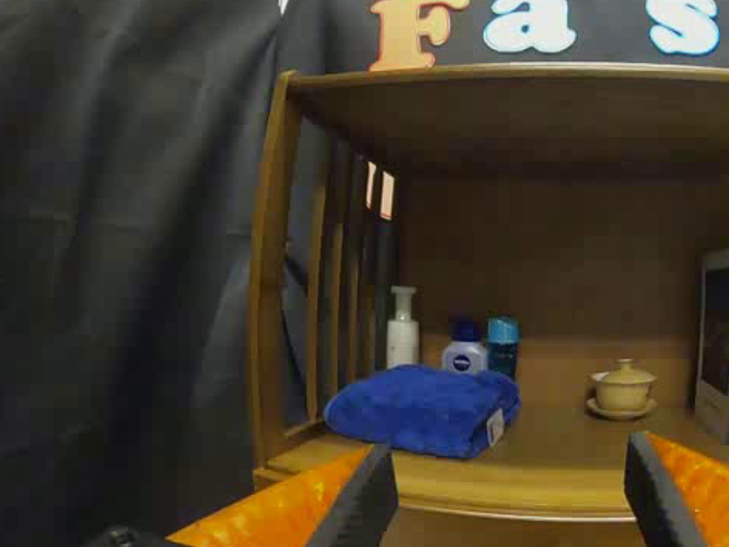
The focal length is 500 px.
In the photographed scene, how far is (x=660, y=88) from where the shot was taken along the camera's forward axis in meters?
0.381

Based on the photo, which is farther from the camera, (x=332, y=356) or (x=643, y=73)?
(x=332, y=356)

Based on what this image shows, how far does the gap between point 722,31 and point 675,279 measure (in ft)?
3.089

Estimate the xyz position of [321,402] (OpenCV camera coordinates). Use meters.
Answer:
(-0.059, 0.179, 0.602)

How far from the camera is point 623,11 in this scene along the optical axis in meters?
1.070

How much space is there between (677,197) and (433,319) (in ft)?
1.481

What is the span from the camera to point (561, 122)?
1.661 feet

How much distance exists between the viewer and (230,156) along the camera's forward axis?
132.9 centimetres

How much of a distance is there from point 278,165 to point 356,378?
1.154 ft

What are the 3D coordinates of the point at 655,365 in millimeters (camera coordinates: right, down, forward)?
(432, 171, 664)

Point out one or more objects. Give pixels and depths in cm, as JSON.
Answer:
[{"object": "folded blue towel", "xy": [424, 409], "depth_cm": 51.6}, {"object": "countertop", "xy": [575, 455], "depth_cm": 48.7}, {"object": "wooden cabinet", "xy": [575, 285], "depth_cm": 72.1}, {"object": "white pump bottle", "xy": [403, 328], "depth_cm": 76.1}, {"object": "lidded tea cup", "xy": [623, 387], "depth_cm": 59.3}]

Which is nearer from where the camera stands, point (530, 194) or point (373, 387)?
point (373, 387)

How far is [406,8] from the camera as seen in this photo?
1.354m

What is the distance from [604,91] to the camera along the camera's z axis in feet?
1.351

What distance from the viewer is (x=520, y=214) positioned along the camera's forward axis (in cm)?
76.1

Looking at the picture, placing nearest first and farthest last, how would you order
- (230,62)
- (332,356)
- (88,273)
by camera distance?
(332,356), (88,273), (230,62)

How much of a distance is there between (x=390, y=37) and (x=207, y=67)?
1.824ft

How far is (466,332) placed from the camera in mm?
725
